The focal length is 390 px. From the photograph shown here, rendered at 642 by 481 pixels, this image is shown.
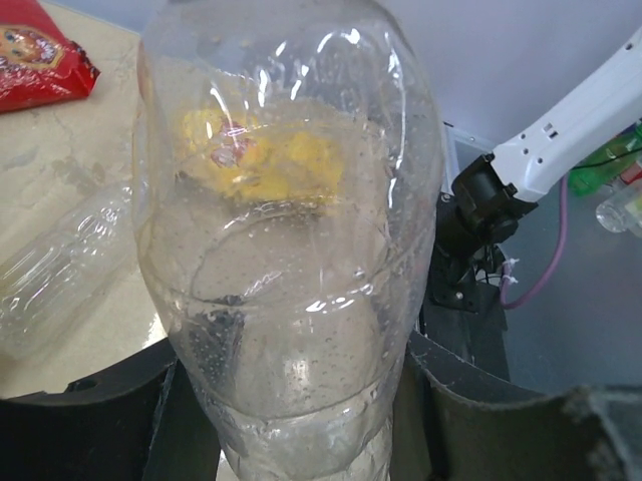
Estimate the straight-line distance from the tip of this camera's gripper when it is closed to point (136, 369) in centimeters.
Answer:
7.4

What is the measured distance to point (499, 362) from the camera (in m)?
0.475

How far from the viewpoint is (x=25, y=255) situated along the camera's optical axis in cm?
34.2

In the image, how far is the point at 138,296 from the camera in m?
0.379

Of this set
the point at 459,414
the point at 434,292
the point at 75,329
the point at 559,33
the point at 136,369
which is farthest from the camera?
the point at 559,33

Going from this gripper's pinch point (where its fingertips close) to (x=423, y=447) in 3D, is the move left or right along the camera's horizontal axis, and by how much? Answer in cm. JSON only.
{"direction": "right", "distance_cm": 2.6}

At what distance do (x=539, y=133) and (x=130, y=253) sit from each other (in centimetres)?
43.6

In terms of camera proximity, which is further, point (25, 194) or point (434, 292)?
point (434, 292)

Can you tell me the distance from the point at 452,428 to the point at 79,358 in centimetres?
36.9

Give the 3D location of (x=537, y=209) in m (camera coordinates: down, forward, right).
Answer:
(-0.060, 0.689, 0.372)

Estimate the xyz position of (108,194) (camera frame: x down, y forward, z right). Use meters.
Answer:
(-0.050, 0.394, -0.222)

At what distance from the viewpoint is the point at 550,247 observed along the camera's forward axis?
644 millimetres

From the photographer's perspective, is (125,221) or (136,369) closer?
(136,369)

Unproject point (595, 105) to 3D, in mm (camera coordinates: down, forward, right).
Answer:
(-127, 356, 247)

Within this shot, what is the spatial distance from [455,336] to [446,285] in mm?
69

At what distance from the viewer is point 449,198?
1.749 feet

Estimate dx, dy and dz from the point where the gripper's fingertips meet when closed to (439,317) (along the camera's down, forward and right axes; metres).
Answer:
(0.067, 0.336, 0.148)

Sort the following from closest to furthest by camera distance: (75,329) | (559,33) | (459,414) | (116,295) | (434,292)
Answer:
(459,414) → (75,329) → (116,295) → (434,292) → (559,33)

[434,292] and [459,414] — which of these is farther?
[434,292]

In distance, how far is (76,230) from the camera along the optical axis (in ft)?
1.191

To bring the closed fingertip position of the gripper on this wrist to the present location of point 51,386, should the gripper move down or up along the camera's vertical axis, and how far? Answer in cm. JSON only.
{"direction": "down", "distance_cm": 9.2}

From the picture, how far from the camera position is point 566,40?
23.38 inches

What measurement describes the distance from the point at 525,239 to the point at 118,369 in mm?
661

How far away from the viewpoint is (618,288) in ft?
2.126

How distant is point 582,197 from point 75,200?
850 millimetres

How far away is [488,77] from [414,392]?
703 mm

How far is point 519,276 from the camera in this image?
1.896 ft
